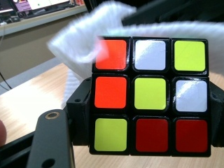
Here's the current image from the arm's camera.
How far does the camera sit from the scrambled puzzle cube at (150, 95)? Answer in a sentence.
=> It's about 7.8 cm away.
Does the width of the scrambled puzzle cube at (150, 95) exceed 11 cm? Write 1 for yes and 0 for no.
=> 0
